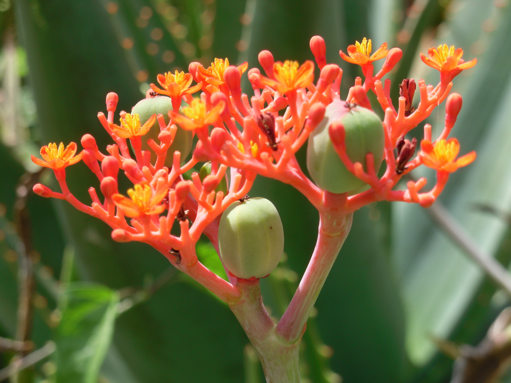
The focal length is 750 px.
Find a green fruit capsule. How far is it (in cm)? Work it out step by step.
Position in the image: (355, 147)
Opposite edges: (323, 189), (365, 108)
Size in the image = sqrt((365 - 323)**2 + (189 - 108)**2) = 91 px
Real size ~ 1.6 cm
Distance = focal length * real size / size in the image = 750 * 1.6 / 91 = 13.2 cm
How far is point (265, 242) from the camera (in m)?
0.14
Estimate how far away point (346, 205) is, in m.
0.14
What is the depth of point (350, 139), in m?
0.13
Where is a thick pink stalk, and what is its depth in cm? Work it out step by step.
Position in the image: (315, 270)
Opposite edges: (287, 341), (341, 195)
Size in the image = sqrt((341 - 287)**2 + (341 - 195)**2) = 156 px
Real size ~ 3.0 cm
Distance = focal length * real size / size in the image = 750 * 3.0 / 156 = 14.4 cm
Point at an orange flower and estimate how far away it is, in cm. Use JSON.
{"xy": [444, 155], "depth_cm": 13.2}
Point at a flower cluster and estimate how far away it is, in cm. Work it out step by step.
Position in the image: (256, 146)
Opposite edges: (39, 192), (459, 100)
Size in the image = sqrt((459 - 39)**2 + (192 - 100)**2) = 430 px
Real size ~ 8.1 cm
Distance = focal length * real size / size in the image = 750 * 8.1 / 430 = 14.1 cm
